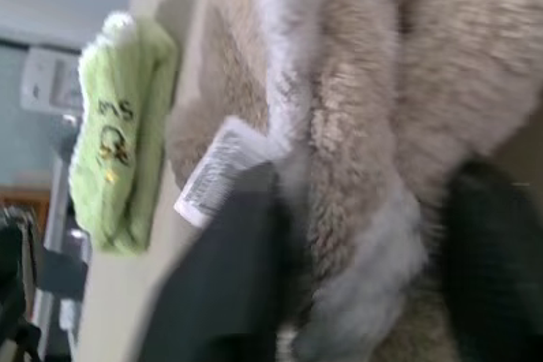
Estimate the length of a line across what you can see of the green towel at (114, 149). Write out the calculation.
Actual size: about 16.4 cm
Endpoints: (99, 250), (135, 18)
Size in pixels = sqrt((135 - 99)^2 + (250 - 18)^2) = 235 px
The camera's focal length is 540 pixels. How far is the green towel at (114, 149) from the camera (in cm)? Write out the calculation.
Depth = focal length * actual size / size in pixels = 540 * 16.4 / 235 = 37.7 cm
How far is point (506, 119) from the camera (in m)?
0.08
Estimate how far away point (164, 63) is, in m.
0.37
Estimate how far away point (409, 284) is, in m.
0.08
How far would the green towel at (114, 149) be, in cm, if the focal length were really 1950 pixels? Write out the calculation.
Depth = focal length * actual size / size in pixels = 1950 * 16.4 / 235 = 136.1 cm
